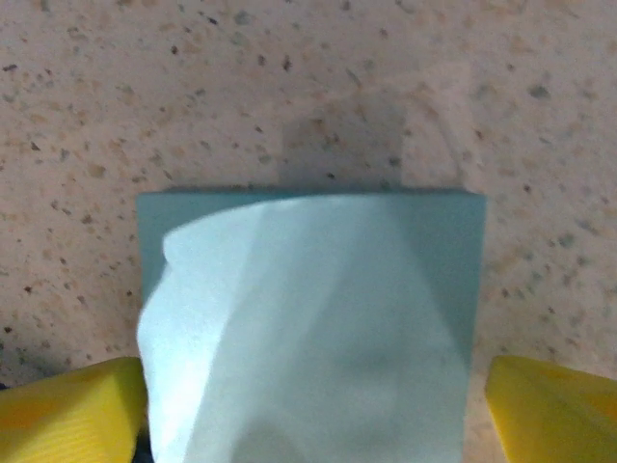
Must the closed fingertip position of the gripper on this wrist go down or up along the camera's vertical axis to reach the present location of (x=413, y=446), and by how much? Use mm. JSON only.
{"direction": "down", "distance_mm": 23}

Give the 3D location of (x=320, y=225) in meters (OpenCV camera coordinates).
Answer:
(0.003, -0.003, 0.094)

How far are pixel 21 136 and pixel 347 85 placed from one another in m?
0.082

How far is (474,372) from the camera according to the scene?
0.098 m

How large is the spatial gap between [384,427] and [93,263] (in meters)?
0.090

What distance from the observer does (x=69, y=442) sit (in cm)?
6.4

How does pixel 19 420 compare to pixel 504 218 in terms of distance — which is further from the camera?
pixel 504 218

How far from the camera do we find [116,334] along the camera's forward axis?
10.3 centimetres

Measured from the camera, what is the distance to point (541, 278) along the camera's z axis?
92 millimetres

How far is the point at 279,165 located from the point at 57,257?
6.5 cm

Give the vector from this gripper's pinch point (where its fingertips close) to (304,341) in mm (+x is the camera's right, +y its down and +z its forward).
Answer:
(-3, -7, 6)

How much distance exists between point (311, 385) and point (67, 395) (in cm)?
5.7

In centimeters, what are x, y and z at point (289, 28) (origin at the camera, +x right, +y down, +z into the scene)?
(-0.5, -4.7, 8.4)

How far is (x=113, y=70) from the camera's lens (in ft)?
0.292

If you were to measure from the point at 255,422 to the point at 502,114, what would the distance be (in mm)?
101

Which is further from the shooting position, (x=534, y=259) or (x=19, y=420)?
(x=534, y=259)

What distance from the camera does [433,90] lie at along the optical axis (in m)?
0.085

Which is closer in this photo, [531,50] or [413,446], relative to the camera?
[531,50]

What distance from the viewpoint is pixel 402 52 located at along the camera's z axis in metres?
0.084

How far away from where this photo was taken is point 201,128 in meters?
0.090

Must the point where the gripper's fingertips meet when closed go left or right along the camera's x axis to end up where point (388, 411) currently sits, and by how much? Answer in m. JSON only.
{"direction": "right", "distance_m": 0.020}

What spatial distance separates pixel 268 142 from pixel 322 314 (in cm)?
4.5

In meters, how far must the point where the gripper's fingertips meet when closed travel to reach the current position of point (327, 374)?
0.009

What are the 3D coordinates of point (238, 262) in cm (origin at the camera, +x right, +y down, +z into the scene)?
(-1.8, 0.7, 9.5)

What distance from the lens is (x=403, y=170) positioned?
89 millimetres
